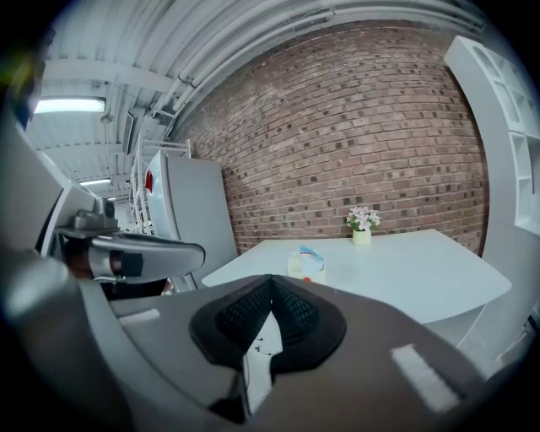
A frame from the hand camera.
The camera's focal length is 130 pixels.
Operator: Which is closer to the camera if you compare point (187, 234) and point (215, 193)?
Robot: point (187, 234)
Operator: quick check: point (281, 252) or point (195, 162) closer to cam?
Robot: point (281, 252)
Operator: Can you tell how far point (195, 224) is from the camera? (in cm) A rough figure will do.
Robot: ~82 centimeters
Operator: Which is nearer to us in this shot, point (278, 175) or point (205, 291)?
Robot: point (205, 291)
